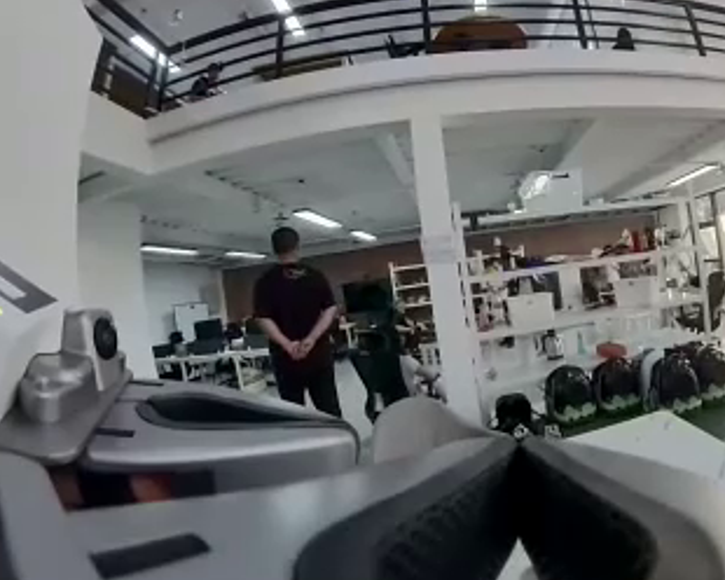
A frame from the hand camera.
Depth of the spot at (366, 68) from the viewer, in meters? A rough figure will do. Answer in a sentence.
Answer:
The camera is separated from the spot at (366, 68) by 2.41 meters.
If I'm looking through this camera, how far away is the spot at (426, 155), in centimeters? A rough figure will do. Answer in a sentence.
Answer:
The spot at (426, 155) appears at a camera distance of 241 centimeters.
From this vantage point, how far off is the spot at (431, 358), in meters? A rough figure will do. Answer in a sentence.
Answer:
The spot at (431, 358) lies at roughly 4.36 meters from the camera.
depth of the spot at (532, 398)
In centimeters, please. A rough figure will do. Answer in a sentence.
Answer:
Measured from the camera, the spot at (532, 398) is 237 centimeters away.
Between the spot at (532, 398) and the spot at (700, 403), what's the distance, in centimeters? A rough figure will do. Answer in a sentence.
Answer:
The straight-line distance between the spot at (532, 398) and the spot at (700, 403) is 121 centimeters.
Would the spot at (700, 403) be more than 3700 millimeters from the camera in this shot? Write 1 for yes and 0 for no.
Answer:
0
